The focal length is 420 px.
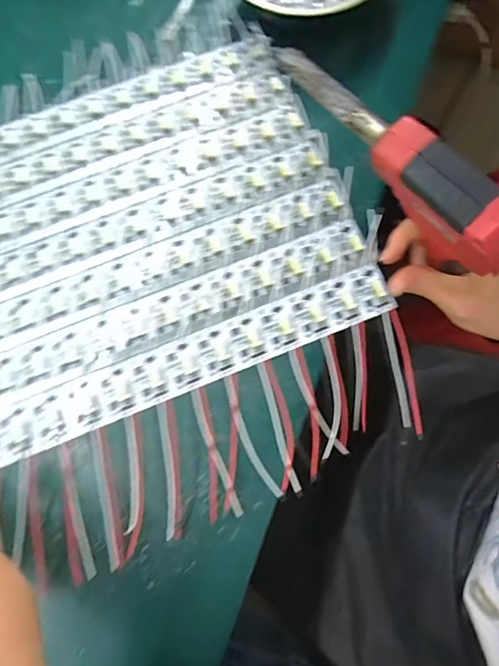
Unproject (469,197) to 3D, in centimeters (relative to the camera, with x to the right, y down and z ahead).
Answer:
(10.6, -6.6, 20.2)

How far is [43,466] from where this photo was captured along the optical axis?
0.265 meters

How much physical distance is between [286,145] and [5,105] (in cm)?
22.2

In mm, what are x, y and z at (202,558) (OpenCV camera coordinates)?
(-28, 131, 251)

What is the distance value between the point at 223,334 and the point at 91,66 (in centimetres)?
24.4

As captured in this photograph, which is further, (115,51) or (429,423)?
(429,423)

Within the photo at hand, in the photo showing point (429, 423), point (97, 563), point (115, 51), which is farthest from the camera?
point (429, 423)

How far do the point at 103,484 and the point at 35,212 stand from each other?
0.639 ft

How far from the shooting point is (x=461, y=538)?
1.074 feet

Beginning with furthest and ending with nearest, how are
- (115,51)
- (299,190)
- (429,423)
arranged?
(429,423)
(115,51)
(299,190)

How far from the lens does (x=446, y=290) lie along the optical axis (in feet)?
0.880

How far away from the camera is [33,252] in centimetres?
29.4

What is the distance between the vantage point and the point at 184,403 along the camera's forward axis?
270mm

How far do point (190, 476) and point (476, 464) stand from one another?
0.239m

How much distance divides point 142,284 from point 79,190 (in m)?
0.088

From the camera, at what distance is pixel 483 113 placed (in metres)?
1.198

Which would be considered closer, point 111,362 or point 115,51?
point 111,362

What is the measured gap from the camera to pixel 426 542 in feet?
1.128

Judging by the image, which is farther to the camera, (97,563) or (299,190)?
(299,190)

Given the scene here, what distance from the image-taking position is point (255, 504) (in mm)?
256

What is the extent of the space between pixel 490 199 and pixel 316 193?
12.6cm

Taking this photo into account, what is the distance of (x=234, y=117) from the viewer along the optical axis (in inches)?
12.31

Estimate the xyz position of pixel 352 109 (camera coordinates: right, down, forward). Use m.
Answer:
(0.057, -0.124, 0.229)
